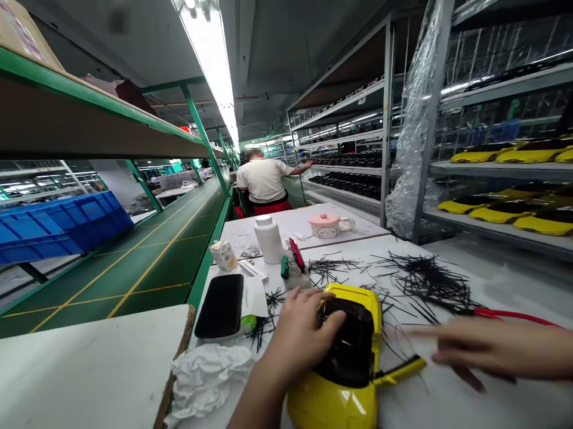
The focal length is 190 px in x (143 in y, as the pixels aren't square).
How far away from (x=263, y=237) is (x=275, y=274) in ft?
0.439

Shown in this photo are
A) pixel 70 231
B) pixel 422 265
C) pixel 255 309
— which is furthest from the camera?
pixel 70 231

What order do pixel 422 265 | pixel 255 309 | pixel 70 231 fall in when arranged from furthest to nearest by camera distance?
pixel 70 231, pixel 422 265, pixel 255 309

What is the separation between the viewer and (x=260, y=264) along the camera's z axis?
0.555 meters

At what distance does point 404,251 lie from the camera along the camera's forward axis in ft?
1.837

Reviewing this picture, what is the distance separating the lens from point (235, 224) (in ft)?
3.190

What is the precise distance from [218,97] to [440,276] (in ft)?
6.039

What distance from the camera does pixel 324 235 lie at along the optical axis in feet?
2.225

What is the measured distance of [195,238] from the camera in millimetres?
824

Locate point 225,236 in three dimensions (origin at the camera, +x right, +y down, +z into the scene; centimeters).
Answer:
(-27.5, 12.9, 81.8)

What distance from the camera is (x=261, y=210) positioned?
72.19 inches

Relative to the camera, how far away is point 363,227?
0.743 meters

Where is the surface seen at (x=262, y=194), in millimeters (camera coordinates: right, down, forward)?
(-229, -247, 1781)

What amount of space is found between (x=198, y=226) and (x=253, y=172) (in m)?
0.982

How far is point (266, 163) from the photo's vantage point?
1794 millimetres

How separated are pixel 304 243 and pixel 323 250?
82 millimetres

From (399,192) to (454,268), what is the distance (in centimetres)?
56.9

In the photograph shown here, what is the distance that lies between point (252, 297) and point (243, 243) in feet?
1.157

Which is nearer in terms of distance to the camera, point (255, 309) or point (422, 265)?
point (255, 309)

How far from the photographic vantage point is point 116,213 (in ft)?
3.490

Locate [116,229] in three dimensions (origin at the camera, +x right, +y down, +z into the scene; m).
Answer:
(-1.100, 0.132, 1.079)
